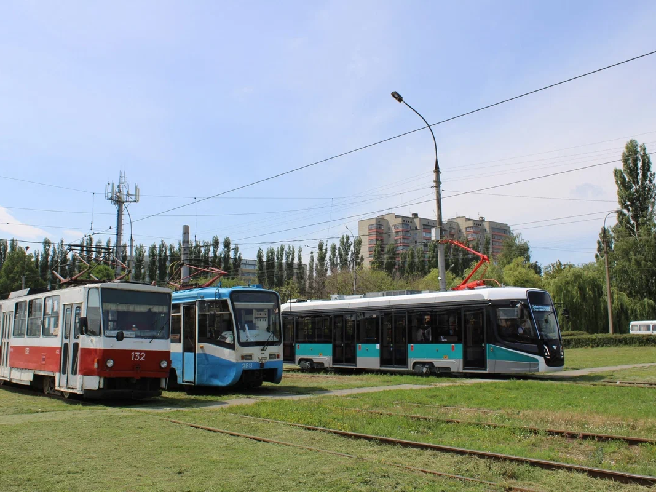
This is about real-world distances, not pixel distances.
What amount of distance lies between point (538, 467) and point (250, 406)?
24.1ft

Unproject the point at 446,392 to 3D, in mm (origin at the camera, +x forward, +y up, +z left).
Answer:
(15319, -3736, -3032)

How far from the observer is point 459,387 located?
16721 millimetres

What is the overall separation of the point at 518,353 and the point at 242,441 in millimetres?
13067

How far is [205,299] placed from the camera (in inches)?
673

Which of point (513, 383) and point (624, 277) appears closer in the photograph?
point (513, 383)

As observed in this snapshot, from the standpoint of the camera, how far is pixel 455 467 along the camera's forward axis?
24.4ft

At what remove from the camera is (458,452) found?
8.22 metres

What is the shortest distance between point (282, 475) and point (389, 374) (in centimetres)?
1564

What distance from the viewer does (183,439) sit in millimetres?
9345

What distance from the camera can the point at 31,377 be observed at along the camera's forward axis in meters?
17.5

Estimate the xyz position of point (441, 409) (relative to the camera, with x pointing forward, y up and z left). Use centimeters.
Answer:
(1228, -336, -232)

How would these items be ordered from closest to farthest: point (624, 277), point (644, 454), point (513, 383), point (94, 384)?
1. point (644, 454)
2. point (94, 384)
3. point (513, 383)
4. point (624, 277)

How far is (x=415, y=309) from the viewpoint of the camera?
2223cm

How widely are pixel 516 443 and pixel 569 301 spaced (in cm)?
4293

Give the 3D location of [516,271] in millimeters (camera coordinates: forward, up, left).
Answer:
(58730, -2507, -18455)

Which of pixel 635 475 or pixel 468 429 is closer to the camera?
pixel 635 475

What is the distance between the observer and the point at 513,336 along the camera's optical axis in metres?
20.0

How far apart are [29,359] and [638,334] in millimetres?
37147

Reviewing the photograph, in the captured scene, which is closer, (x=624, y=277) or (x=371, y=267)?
(x=624, y=277)

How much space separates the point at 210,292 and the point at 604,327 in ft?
133

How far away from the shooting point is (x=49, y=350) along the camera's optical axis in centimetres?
1608

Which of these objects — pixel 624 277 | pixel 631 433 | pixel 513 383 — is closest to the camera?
pixel 631 433
